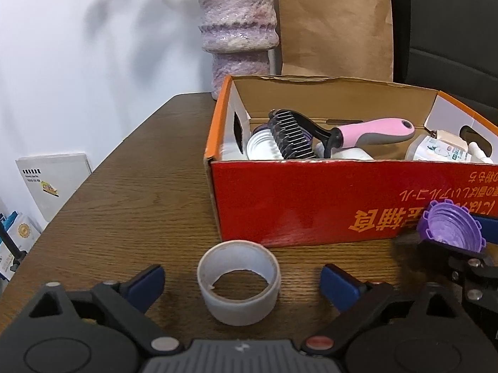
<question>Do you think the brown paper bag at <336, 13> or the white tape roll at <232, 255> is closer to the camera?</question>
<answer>the white tape roll</answer>
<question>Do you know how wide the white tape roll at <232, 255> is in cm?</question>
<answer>4.3 centimetres</answer>
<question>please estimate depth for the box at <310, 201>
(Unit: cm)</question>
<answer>15.1 centimetres</answer>
